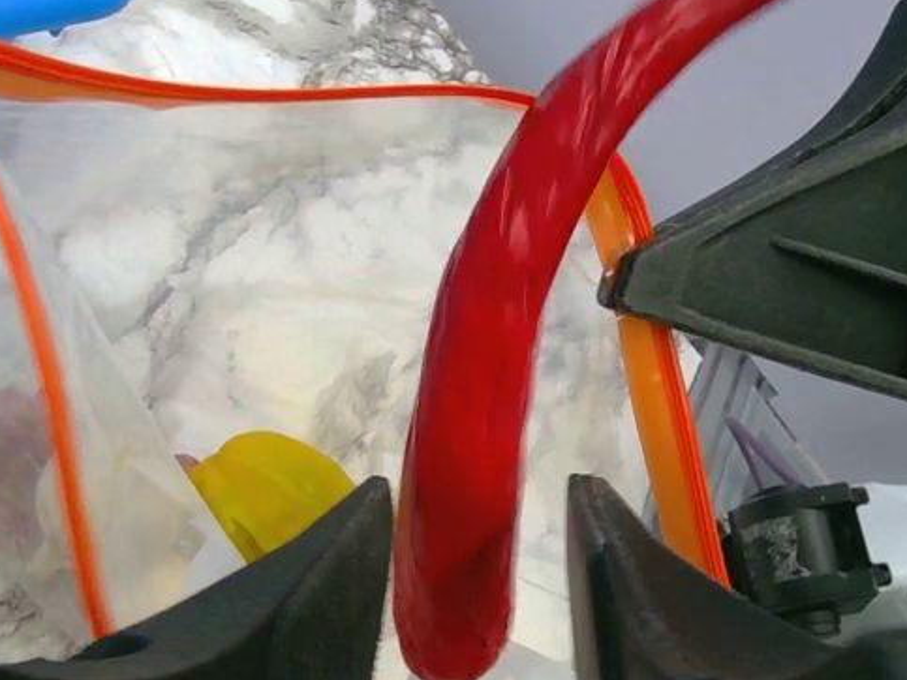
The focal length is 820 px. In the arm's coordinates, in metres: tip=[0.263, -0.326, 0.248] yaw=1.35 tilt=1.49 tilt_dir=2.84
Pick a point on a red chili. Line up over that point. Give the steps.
Red chili: at (462, 448)
Where the gripper would land: (478, 492)
Error right in the image ≈ -0.008 m
Error up in the image ≈ 0.003 m
Image right, in the arm's axes = (cos(yaw), sin(yaw)) = (cos(1.35), sin(1.35)) = (0.219, 0.976)
Image up, in the arm's axes = (-sin(yaw), cos(yaw)) = (-0.976, 0.219)
Move = error right · image right + error up · image up = -0.008 · (0.219, 0.976) + 0.003 · (-0.976, 0.219) = (-0.005, -0.007) m
Target = tip + move = (0.263, -0.326) + (-0.005, -0.007) = (0.258, -0.333) m
Length of the move = √((-0.005)² + (-0.007)²) = 0.009 m
Lined up before the move (within 0.02 m)? 0.009 < 0.02, so yes
